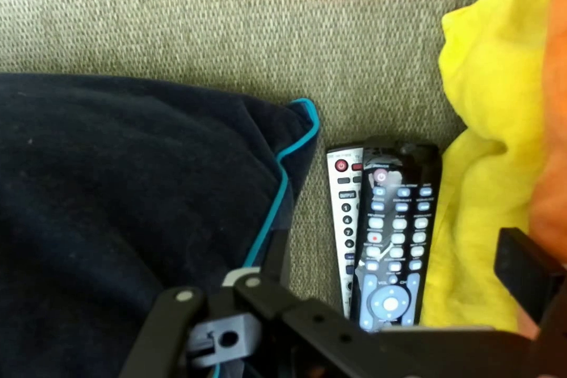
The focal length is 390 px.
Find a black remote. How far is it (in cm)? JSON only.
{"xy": [400, 163], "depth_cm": 22.3}
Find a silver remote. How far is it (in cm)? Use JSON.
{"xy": [344, 155], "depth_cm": 25.3}
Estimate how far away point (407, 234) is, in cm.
23.6
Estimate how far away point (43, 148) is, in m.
0.13
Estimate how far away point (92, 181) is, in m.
0.13
